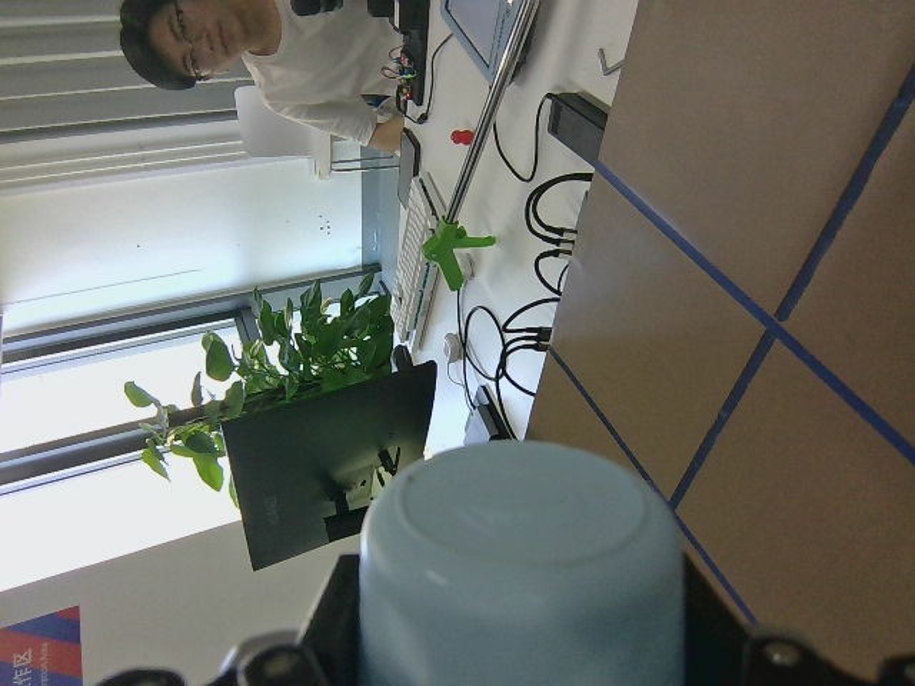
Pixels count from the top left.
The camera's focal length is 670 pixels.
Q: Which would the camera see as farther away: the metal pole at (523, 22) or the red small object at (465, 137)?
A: The red small object
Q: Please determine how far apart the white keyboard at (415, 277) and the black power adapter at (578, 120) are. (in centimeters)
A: 66.3 centimetres
